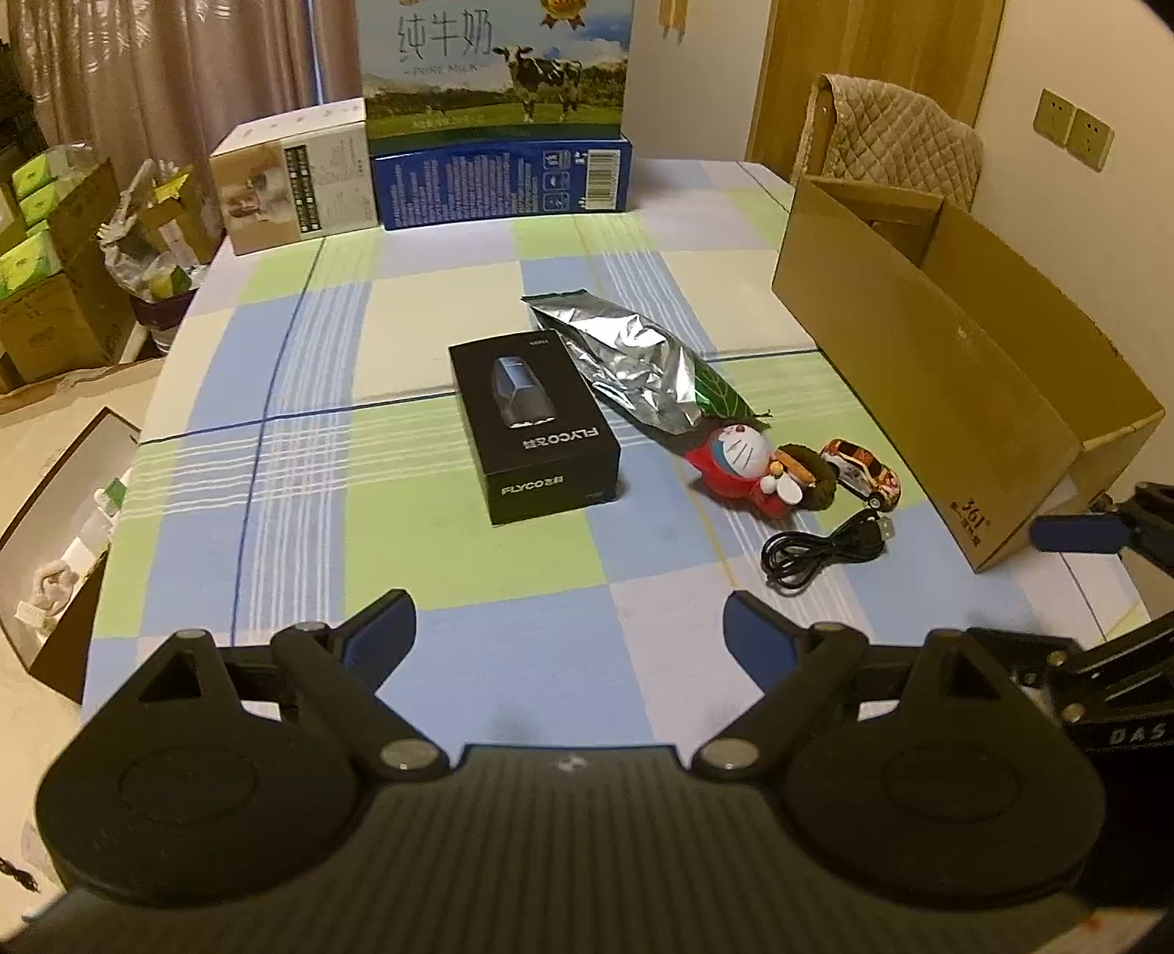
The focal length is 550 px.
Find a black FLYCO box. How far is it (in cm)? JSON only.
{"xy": [544, 442], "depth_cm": 30.7}
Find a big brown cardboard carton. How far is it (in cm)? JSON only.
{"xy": [1012, 409], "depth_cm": 24.9}
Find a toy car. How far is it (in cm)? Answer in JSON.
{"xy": [858, 468], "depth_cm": 33.5}
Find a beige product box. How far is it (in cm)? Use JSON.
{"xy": [291, 177], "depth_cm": 47.0}
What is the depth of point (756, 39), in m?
0.622
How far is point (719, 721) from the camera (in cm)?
24.6
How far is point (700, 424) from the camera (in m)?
0.379
